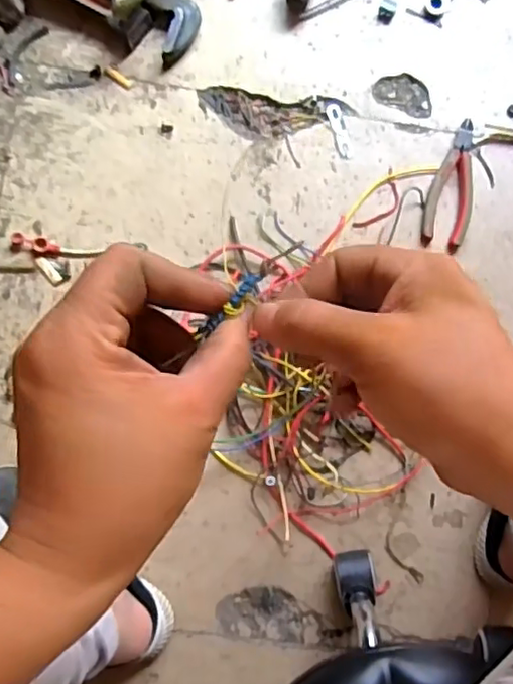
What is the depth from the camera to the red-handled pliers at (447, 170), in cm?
71.6
